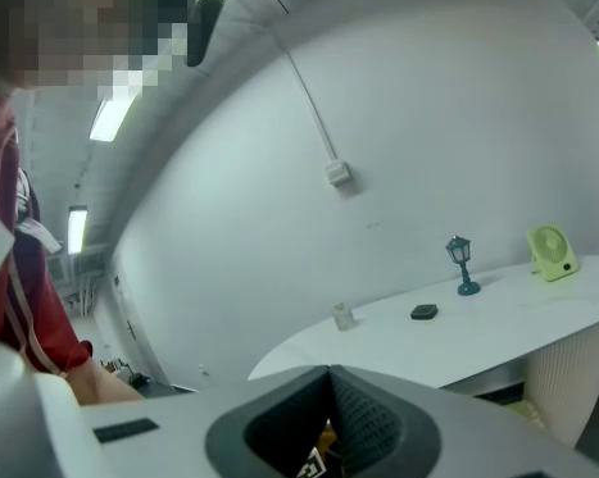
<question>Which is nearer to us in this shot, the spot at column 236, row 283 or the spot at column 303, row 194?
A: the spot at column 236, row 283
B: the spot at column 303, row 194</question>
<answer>B</answer>
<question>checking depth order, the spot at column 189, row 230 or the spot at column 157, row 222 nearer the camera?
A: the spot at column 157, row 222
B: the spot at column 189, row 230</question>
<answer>B</answer>
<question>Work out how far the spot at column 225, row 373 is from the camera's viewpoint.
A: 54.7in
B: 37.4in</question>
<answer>A</answer>
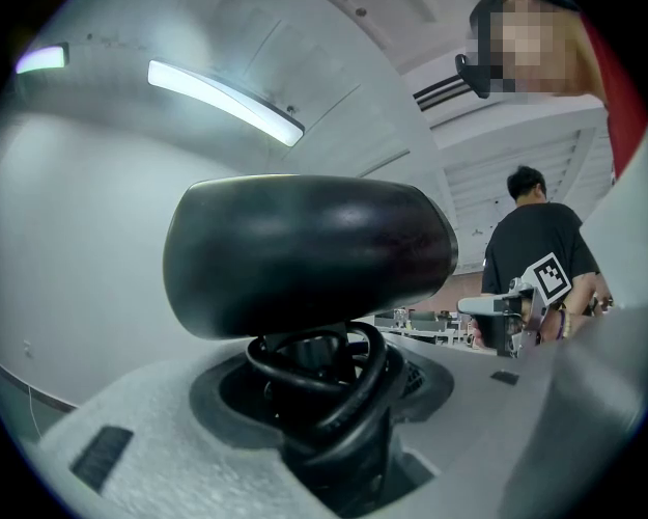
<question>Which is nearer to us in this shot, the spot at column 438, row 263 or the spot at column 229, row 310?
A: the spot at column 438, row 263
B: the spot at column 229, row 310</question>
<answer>B</answer>
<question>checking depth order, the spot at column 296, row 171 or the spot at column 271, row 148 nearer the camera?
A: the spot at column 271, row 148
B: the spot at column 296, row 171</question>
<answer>A</answer>
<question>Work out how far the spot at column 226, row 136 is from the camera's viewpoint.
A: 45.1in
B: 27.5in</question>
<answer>A</answer>
